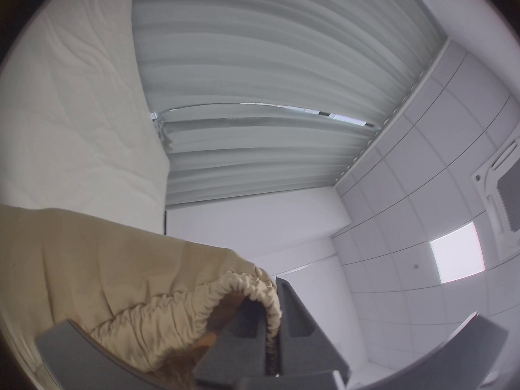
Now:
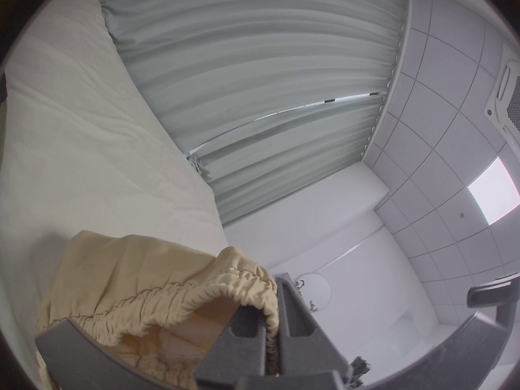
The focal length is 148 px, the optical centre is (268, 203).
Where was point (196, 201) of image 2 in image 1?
[140, 165]
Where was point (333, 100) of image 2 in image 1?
[327, 114]
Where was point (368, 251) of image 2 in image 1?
[314, 274]
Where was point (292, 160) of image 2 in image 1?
[264, 160]
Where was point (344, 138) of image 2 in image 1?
[324, 157]
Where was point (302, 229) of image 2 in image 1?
[253, 235]
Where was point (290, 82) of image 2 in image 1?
[289, 77]
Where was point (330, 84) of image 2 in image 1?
[329, 97]
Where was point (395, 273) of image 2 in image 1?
[336, 303]
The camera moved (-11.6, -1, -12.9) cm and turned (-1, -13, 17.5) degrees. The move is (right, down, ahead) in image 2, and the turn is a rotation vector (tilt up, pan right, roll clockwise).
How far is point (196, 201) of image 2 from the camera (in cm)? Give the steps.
In image 1: (140, 165)
Lens distortion: too large to triangulate
Depth ≈ 98.4 cm
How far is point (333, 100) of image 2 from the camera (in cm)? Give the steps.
In image 1: (327, 114)
Lens distortion: too large to triangulate
Depth ≈ 128.4 cm
